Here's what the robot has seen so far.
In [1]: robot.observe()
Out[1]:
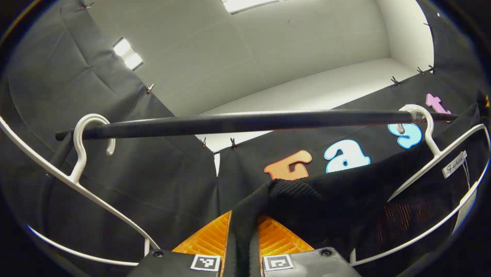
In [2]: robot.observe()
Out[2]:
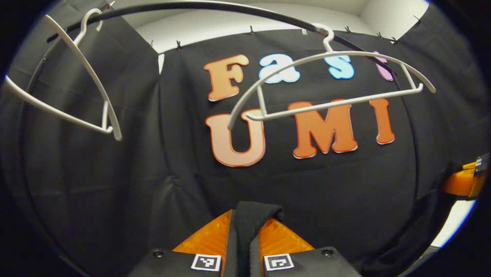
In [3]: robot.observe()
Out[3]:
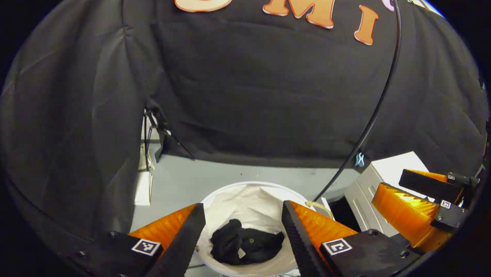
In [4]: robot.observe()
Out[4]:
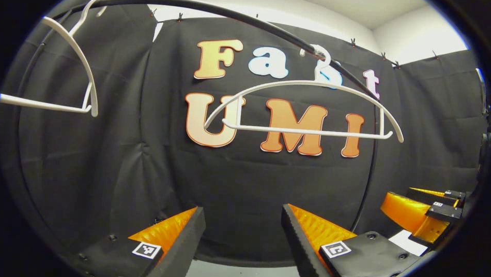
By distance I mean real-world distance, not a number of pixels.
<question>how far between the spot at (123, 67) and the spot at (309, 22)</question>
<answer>1299 millimetres</answer>
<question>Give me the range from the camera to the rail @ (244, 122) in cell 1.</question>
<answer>136 millimetres</answer>
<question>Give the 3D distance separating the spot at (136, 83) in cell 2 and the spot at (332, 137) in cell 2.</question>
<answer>1062 millimetres</answer>
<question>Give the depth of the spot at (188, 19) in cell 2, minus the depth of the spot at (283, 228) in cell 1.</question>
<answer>1118 millimetres</answer>
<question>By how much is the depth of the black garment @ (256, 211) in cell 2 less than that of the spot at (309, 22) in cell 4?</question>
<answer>782 millimetres</answer>
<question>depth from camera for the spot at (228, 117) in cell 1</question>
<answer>137 millimetres</answer>
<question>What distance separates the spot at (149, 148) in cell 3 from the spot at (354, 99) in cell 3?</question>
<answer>1231 millimetres</answer>
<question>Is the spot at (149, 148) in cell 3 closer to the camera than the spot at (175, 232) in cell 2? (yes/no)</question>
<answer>no</answer>
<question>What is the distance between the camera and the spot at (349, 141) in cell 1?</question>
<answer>716 millimetres</answer>
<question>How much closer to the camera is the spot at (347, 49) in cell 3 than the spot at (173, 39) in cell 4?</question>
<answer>168 millimetres</answer>
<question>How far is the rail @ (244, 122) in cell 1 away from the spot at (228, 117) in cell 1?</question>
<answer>14 millimetres</answer>
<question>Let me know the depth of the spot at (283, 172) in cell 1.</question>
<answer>829 millimetres</answer>
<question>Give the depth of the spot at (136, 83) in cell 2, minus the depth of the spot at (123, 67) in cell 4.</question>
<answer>99 millimetres</answer>
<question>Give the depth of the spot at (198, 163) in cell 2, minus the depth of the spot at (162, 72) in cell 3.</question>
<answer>178 millimetres</answer>
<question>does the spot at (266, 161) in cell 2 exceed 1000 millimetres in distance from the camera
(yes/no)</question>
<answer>no</answer>
